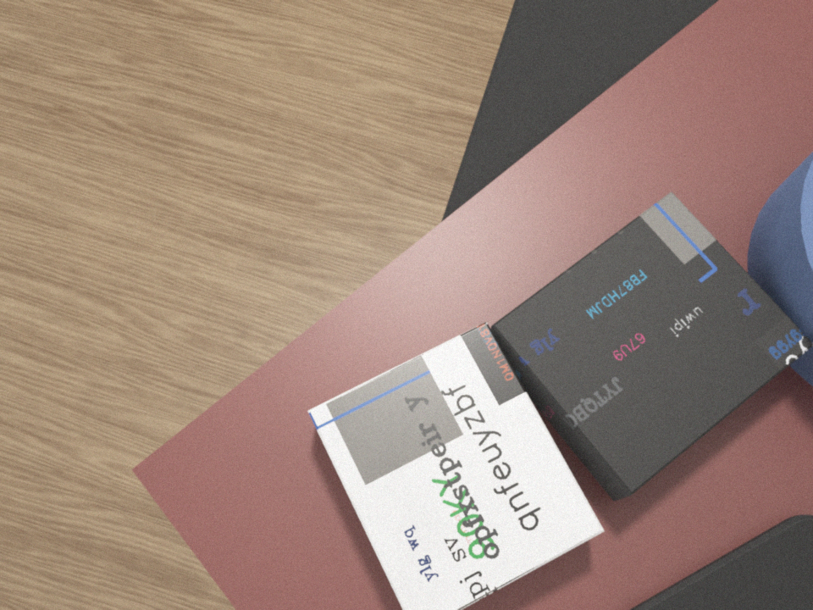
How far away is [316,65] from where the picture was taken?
1.329 metres

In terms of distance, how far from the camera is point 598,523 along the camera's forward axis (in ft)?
0.916

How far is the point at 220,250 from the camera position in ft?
4.053

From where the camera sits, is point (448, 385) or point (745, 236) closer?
point (448, 385)

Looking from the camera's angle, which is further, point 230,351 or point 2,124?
point 2,124

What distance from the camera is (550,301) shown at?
0.301 meters

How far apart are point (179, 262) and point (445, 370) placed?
1.001 m

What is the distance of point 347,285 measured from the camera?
47.95 inches

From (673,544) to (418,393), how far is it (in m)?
0.108

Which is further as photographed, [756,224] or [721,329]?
[756,224]

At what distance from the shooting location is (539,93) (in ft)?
1.185

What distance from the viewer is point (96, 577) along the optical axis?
1098mm

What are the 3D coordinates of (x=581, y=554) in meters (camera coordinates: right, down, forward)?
(0.063, 0.090, 0.301)

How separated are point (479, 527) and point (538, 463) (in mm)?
29

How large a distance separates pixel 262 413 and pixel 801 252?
20.2 centimetres

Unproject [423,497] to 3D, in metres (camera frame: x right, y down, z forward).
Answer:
(0.006, 0.065, 0.282)

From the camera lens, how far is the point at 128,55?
1.336m

